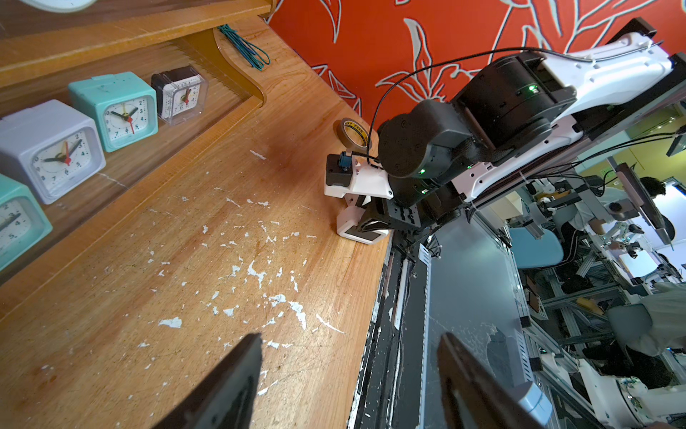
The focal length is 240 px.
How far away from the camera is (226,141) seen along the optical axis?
0.38 metres

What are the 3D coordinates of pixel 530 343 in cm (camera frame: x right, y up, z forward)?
(50.8, -35.2, 66.3)

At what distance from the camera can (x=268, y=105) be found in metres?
0.48

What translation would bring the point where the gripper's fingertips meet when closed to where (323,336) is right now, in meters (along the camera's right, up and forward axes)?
(-0.031, -0.113, 0.230)

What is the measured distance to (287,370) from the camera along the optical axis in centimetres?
27.9

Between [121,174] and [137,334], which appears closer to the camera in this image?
[137,334]

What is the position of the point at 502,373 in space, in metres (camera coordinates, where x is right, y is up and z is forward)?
(0.337, -0.337, 0.522)

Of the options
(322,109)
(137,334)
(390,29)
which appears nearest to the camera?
(137,334)

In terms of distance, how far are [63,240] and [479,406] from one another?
1.025ft

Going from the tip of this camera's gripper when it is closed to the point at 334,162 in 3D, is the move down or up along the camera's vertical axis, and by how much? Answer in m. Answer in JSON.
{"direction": "up", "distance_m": 0.108}

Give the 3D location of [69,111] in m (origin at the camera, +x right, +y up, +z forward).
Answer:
(-0.236, 0.077, 0.204)

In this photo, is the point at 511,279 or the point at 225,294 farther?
the point at 511,279

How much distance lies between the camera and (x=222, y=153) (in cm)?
36.7

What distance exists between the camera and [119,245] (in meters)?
0.24

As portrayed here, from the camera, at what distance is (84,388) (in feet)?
0.62

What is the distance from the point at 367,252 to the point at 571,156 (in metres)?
0.36

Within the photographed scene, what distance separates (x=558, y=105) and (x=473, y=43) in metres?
0.51

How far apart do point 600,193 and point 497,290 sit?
402mm

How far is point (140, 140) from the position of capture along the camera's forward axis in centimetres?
30.0

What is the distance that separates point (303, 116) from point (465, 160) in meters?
0.39

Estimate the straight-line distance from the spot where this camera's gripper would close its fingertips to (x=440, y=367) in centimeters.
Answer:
3.8

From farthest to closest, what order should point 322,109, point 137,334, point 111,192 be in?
point 322,109, point 111,192, point 137,334

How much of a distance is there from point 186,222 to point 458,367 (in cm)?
31.3

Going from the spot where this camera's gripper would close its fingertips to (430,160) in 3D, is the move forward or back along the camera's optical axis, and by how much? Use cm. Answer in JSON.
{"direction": "forward", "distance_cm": 14.3}

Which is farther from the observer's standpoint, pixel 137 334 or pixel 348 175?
pixel 348 175

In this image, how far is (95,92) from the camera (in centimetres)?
22.4

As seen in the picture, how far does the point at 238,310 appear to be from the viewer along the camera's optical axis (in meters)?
0.28
